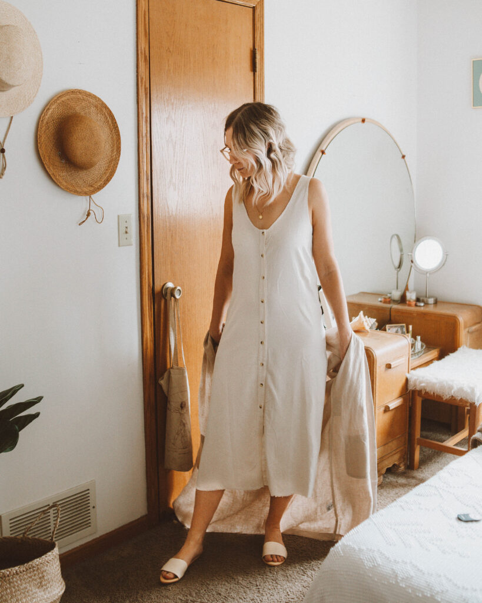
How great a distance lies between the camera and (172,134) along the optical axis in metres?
2.11

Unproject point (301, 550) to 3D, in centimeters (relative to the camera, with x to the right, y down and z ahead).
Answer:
(22, 89, 201)

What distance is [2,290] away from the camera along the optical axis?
1.67 metres

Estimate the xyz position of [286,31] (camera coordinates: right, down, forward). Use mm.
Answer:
(203, -1209, 2514)

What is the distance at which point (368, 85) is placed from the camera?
3018 millimetres

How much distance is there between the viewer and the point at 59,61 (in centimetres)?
175

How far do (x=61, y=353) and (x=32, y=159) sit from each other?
0.62 meters

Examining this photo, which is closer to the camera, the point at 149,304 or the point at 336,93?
the point at 149,304

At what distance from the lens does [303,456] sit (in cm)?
186

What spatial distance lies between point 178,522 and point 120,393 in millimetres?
582

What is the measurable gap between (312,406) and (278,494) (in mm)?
321

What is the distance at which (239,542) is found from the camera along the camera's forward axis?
2062 millimetres

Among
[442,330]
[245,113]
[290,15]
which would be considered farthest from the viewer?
[442,330]

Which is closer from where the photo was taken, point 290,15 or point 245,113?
point 245,113

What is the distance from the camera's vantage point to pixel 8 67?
5.00 feet

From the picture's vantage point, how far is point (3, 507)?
5.65 feet

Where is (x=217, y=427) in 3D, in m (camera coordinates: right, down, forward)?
(-0.08, 0.42, 1.87)

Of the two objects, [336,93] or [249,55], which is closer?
[249,55]

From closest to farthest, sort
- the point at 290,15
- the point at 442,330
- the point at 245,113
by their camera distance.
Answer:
1. the point at 245,113
2. the point at 290,15
3. the point at 442,330

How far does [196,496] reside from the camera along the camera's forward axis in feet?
6.29

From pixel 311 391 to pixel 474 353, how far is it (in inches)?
54.0

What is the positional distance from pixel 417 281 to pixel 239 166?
6.72 feet

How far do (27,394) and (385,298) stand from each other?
2038 millimetres
